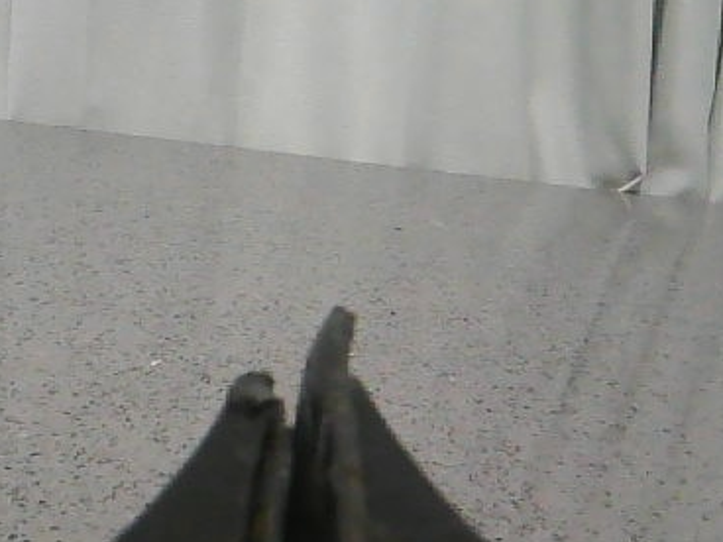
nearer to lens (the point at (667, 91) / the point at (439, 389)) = The point at (439, 389).
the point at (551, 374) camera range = 0.439 m.
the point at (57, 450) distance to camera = 0.319 m.
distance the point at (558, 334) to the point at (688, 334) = 0.076 m.
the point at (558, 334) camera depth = 0.488 m.
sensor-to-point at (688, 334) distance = 0.514 m.
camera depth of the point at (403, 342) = 0.449 m.
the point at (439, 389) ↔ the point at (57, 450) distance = 0.159 m.
